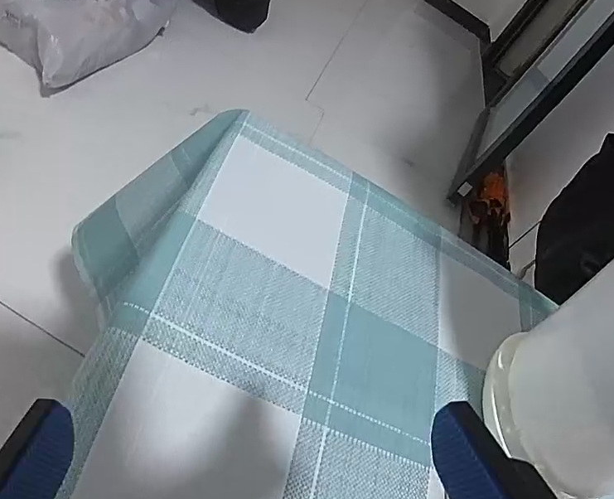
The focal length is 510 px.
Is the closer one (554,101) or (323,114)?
(554,101)

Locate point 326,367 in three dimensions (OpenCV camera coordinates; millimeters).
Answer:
(9, 53, 225)

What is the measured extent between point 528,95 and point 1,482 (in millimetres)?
1330

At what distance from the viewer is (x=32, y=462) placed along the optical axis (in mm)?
81

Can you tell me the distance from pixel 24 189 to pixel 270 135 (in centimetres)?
53.7

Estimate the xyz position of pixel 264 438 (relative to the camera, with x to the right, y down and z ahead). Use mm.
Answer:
(-16, 74, 191)

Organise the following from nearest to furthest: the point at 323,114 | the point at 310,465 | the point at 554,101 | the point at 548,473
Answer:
the point at 310,465
the point at 548,473
the point at 554,101
the point at 323,114

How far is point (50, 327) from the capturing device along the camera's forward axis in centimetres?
58.0

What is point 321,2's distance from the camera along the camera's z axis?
1.55 m

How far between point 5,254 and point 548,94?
0.99 meters

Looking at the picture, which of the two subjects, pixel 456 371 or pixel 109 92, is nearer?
pixel 456 371

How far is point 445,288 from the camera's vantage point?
30.2 centimetres

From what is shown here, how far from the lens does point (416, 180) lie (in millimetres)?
1162

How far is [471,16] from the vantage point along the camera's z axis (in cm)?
216.1

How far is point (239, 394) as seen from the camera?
0.20 m

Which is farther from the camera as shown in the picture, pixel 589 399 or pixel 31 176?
pixel 31 176

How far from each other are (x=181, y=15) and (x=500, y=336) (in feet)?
3.66

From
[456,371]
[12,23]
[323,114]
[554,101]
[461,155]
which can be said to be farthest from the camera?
[461,155]

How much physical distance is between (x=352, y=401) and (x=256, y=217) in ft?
0.33

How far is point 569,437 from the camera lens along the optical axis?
204 mm

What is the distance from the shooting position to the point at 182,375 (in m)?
0.19

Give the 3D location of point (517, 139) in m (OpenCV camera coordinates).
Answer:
(0.449, -0.233, 1.005)

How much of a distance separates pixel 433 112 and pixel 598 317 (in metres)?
1.31
